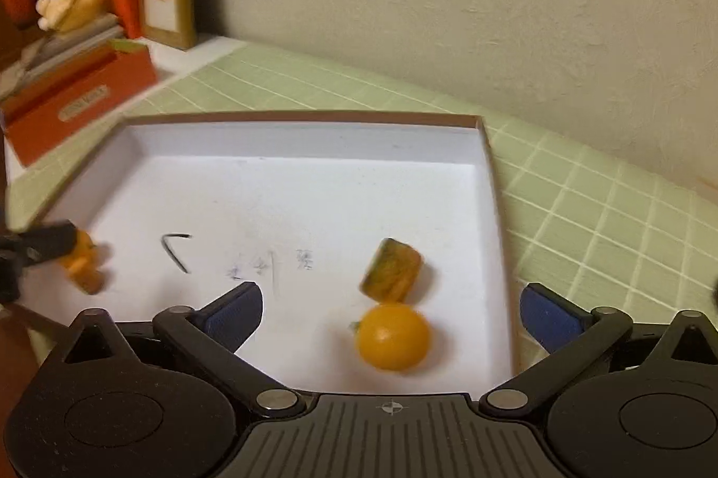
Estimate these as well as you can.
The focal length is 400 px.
> Starting at the small orange @ (394,337) in the picture, would you move down or up to reach the white tray @ (286,201)?
up
> Assess: is the small orange @ (394,337) too wide for a finger spread of 9 cm?
no
> What horizontal direction, left or right, takes the small orange @ (394,337) to the white tray @ (286,201) in this picture?
left
> The small orange @ (394,337) doesn't move, so does the white tray @ (286,201) have to travel farther from the camera or closer to the camera to get to it?
closer
